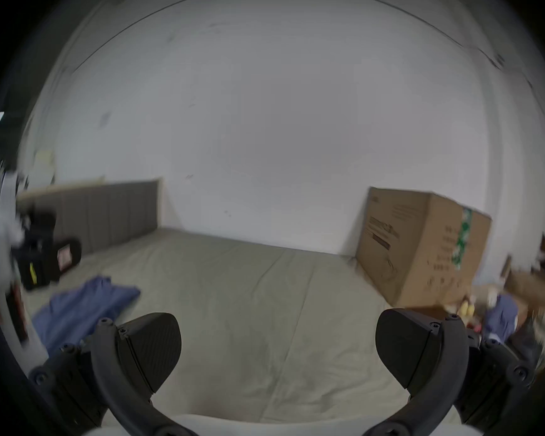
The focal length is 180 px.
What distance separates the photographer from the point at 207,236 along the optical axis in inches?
46.60

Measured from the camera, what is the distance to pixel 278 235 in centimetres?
118.7

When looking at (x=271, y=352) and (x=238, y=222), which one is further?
(x=238, y=222)

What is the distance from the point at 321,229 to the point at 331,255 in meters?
0.18

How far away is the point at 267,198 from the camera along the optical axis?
1155 millimetres

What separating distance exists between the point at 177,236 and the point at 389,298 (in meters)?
1.28

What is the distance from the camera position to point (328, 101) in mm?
974

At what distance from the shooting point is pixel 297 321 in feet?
1.64

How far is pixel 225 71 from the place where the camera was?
1014mm

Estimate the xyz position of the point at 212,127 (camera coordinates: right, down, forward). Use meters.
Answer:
(-0.427, -0.634, 1.109)

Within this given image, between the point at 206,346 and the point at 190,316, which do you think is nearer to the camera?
the point at 206,346

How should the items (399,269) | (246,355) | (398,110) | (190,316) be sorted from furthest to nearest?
(398,110) → (399,269) → (190,316) → (246,355)

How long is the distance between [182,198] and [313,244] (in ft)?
3.31

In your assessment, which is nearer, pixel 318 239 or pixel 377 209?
pixel 377 209

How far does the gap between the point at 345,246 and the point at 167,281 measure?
107.2cm

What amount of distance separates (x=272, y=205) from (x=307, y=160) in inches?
14.40

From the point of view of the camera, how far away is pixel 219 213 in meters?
1.21

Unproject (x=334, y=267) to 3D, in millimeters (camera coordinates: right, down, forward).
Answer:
(350, 276, 933)

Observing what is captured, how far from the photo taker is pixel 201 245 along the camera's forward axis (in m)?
1.01

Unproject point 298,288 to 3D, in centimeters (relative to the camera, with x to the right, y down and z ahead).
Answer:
(10.6, 29.2, 68.9)

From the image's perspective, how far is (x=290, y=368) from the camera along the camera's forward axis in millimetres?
323

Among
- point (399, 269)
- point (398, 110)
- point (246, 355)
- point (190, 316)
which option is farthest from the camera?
point (398, 110)

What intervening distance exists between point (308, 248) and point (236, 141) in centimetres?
87.4
